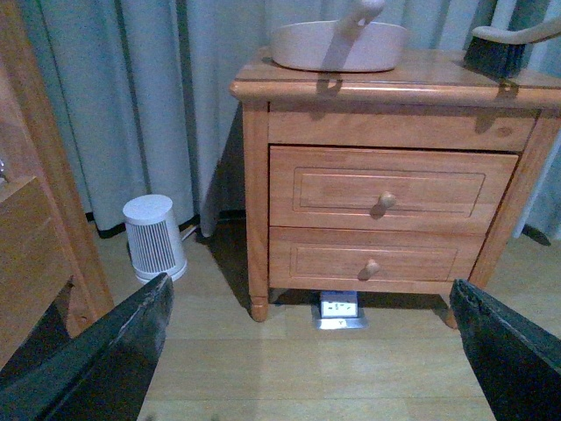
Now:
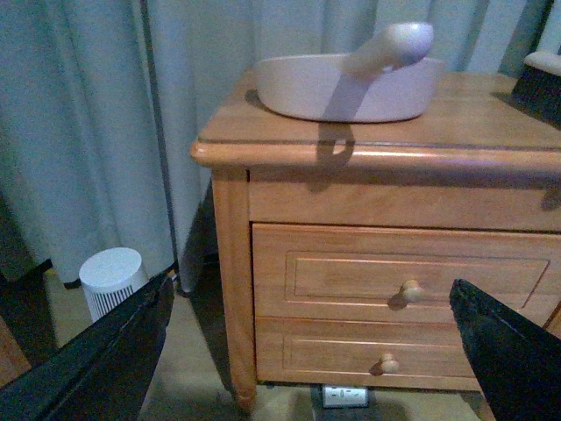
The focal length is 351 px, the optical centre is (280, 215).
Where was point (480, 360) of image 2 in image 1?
on the gripper
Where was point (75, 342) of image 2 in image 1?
on the gripper
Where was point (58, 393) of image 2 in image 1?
on the gripper
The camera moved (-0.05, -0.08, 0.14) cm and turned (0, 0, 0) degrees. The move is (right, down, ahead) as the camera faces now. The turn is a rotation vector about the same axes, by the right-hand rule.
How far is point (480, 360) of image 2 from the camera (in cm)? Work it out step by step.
Same point in image 1: it moves with the camera, so can't triangulate
Depth ≈ 8.8 cm
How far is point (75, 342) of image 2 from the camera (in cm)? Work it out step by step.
Same point in image 1: it moves with the camera, so can't triangulate
Depth ≈ 7.1 cm
